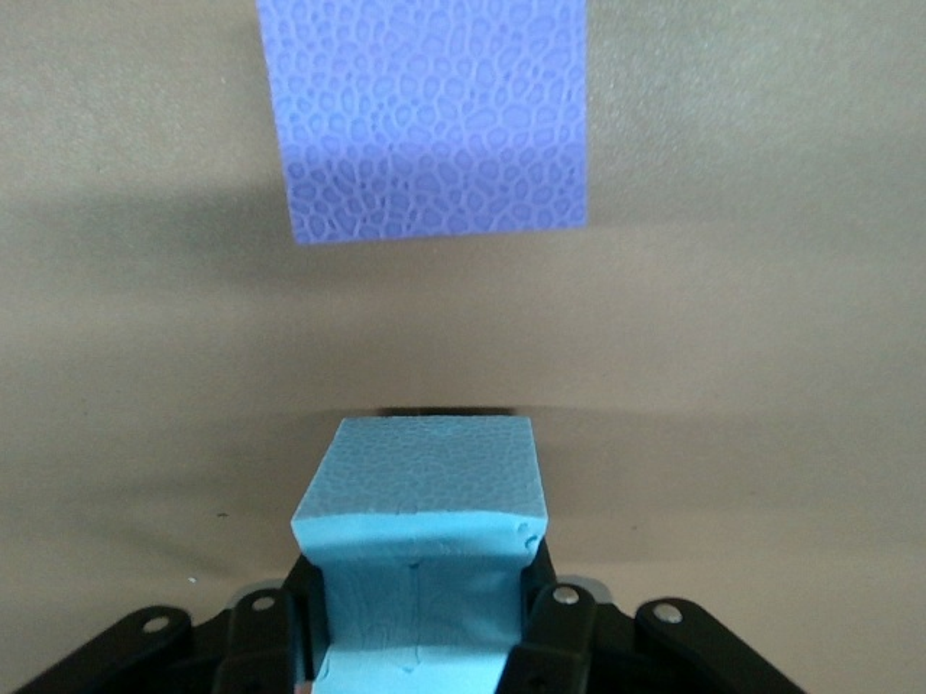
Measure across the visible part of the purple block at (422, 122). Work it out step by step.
Actual size ≈ 6.0 cm
Edge pixels: (275, 122), (585, 122)
Size in pixels = 585 - 275 = 310 px
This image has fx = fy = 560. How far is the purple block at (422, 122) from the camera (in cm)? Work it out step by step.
Distance from the camera = focal length · actual size / size in pixels = 560 · 6.0 / 310 = 10.8 cm
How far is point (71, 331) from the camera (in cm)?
18.2
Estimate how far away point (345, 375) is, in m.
0.18
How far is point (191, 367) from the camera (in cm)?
18.5
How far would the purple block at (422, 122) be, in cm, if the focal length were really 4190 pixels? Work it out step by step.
Distance from the camera = focal length · actual size / size in pixels = 4190 · 6.0 / 310 = 81.1 cm
